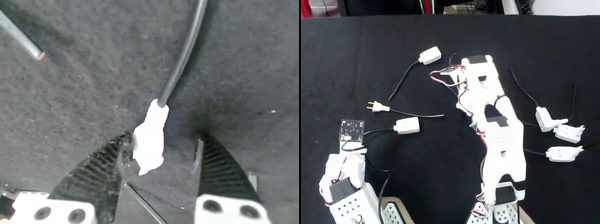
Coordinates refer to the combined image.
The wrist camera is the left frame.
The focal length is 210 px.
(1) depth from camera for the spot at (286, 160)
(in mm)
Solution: 115 mm from the camera.
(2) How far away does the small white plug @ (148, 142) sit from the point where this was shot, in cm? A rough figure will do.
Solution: Looks like 13 cm.
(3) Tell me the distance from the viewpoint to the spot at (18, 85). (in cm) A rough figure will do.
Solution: The spot at (18, 85) sits about 13 cm away.
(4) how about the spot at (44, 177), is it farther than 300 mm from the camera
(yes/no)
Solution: no
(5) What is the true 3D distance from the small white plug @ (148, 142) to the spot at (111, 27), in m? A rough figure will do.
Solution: 0.07 m
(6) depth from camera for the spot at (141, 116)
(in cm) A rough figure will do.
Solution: The depth is 12 cm.
